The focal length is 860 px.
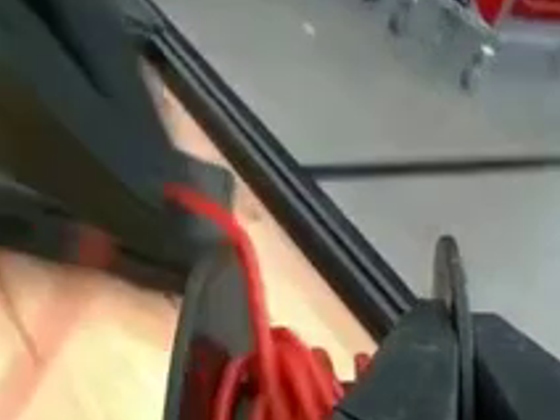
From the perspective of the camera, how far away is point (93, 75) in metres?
0.16

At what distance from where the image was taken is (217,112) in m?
0.62

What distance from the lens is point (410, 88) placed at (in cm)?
286.5

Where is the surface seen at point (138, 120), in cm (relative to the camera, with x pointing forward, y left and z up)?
(15.8, 2.5, 1.6)

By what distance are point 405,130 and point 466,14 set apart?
0.83 m

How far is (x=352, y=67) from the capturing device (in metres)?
2.86

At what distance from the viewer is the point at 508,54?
11.549ft

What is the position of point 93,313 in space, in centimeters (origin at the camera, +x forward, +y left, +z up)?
(44.5, 9.2, -5.2)

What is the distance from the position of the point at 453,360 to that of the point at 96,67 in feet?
0.32

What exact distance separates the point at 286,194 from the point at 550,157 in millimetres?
2389

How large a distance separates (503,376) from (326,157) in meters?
2.23

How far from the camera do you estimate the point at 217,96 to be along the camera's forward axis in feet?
2.09

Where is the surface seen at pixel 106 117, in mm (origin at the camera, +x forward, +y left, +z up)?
(156, 30, 16)

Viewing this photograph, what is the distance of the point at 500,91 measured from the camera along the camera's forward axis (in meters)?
3.11

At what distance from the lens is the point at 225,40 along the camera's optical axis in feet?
8.92

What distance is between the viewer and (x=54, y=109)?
15.2 cm

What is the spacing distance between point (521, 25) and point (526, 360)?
3177 millimetres
